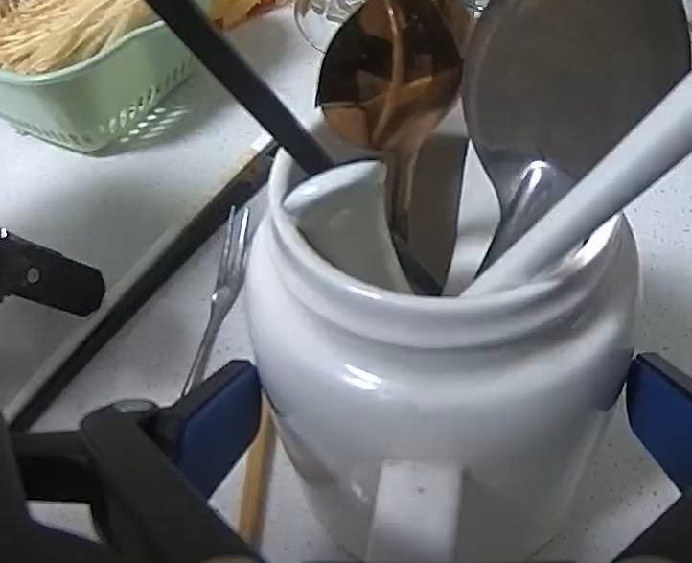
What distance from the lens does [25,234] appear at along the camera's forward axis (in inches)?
12.00

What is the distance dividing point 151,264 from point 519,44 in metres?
0.218

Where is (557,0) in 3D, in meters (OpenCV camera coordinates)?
(0.030, -0.040, 0.092)

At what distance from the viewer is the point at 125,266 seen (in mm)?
287

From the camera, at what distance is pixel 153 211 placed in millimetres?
307

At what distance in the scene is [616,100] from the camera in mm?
97

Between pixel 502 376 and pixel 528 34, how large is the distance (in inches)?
1.97

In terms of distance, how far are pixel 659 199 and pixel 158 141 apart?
0.790 feet

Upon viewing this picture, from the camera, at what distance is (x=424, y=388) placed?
0.330ft

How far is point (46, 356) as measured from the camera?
25.9cm

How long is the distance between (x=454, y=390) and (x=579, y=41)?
0.177 ft

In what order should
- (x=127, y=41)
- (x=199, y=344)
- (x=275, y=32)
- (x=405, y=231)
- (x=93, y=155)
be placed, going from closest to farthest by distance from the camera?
1. (x=405, y=231)
2. (x=199, y=344)
3. (x=127, y=41)
4. (x=93, y=155)
5. (x=275, y=32)

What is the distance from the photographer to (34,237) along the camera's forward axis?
0.994 ft

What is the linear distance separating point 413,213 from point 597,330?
0.037m

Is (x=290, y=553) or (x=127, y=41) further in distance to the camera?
(x=127, y=41)

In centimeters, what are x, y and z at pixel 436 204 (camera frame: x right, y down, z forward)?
(1.5, -1.3, 11.9)

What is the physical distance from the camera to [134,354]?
257 millimetres

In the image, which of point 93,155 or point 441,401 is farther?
point 93,155

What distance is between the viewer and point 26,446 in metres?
0.085

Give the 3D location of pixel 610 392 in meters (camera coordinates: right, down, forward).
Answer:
(0.043, 0.019, 0.111)

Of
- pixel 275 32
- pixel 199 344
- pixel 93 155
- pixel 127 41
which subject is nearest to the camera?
pixel 199 344

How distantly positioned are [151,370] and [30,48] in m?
0.188

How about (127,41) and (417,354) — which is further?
(127,41)
